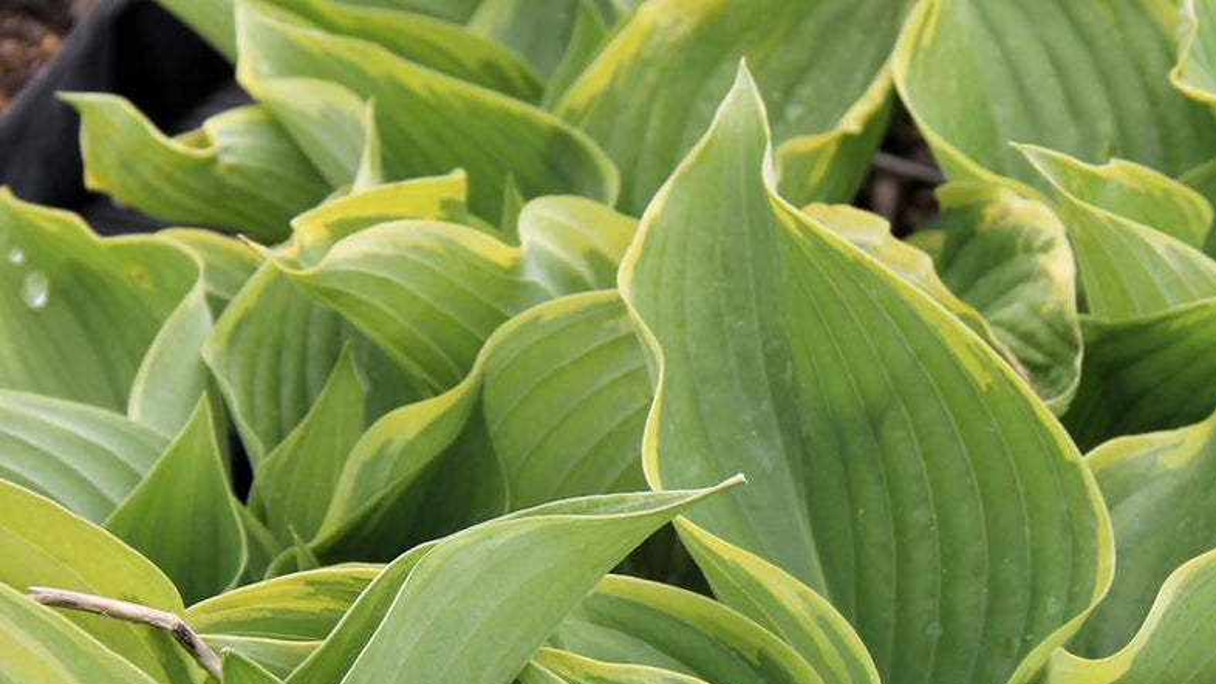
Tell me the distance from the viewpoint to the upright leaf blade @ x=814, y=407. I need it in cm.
about 79.6 cm

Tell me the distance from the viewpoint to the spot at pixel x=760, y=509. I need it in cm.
about 79.9 cm

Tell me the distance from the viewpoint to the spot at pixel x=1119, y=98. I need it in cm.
about 96.2 cm

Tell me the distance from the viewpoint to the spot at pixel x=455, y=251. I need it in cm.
about 84.0 cm

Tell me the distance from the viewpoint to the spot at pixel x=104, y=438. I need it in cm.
about 83.8 cm

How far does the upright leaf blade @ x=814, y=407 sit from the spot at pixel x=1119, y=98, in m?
about 0.210 m

